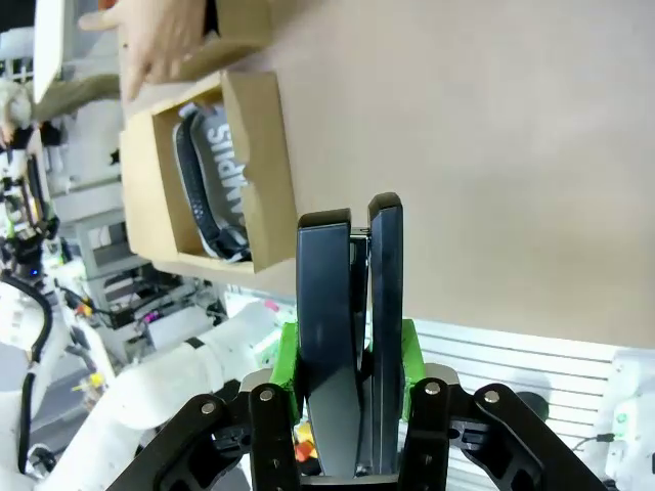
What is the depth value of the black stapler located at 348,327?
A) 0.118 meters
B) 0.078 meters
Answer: A
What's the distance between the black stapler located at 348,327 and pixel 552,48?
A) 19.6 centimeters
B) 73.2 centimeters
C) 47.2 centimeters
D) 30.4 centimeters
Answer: D
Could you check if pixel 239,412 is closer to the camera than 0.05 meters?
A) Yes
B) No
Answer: B
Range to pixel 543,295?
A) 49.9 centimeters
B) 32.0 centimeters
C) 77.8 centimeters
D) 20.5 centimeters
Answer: B
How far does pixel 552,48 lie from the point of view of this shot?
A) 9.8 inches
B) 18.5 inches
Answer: A
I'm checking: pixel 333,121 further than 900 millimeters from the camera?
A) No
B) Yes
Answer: A
